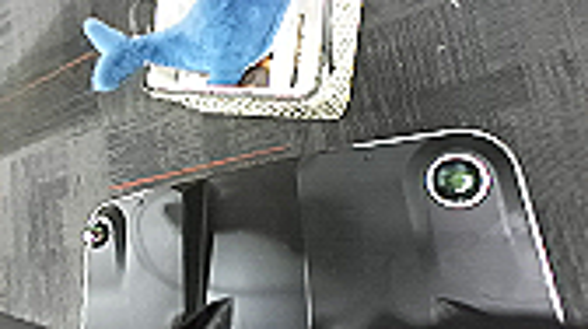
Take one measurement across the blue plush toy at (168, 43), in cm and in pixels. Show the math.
True size ≈ 32.1 cm
Endpoints: (97, 48), (271, 38)
Size in the image = √((271 - 97)² + (48 - 38)²) = 174 px
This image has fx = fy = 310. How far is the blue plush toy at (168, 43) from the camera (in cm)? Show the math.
Depth = focal length · true size / size in the image = 310 · 32.1 / 174 = 57.2 cm
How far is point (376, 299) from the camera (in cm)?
32.4
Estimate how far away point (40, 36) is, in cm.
110.1
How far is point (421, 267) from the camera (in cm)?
31.0
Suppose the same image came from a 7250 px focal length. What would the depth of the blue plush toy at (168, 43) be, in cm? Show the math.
Depth = focal length · true size / size in the image = 7250 · 32.1 / 174 = 1337.5 cm
